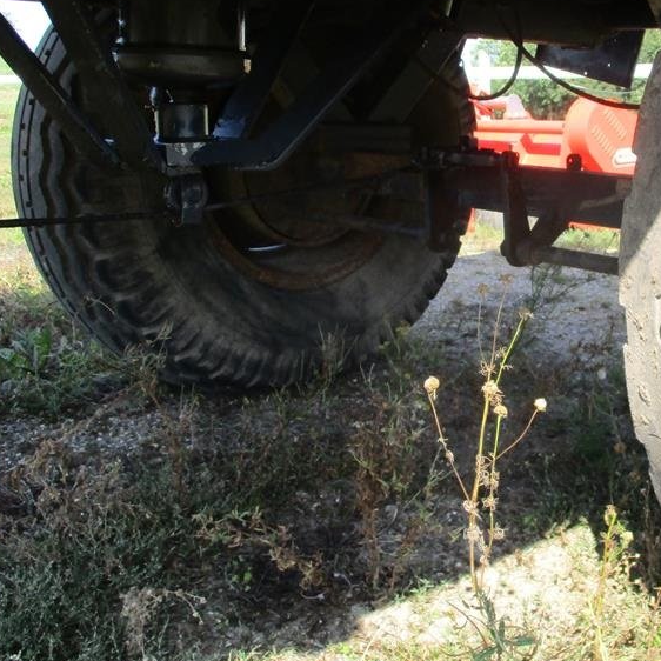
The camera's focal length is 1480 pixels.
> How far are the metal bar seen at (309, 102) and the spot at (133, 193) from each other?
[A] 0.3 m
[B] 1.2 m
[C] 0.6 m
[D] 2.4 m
[C] 0.6 m
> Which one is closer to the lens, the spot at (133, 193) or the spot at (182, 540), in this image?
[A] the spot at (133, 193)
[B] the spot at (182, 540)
[B] the spot at (182, 540)
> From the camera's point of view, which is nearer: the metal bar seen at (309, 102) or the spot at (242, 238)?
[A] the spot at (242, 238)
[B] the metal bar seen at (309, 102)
[B] the metal bar seen at (309, 102)
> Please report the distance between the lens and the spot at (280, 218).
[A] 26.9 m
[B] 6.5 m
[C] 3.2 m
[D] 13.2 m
[C] 3.2 m
